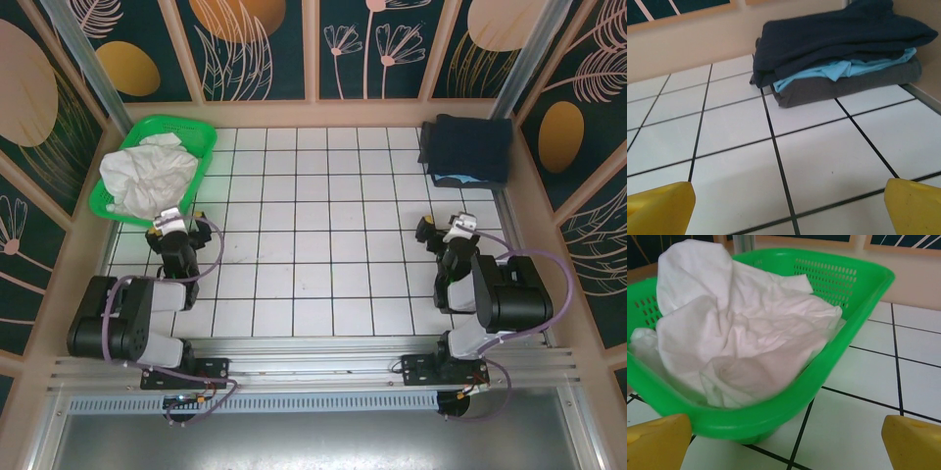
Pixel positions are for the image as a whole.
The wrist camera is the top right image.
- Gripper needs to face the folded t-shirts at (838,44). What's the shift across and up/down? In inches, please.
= 2.7 to the right; 1.9 up
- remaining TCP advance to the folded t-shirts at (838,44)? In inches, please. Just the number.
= 7.9
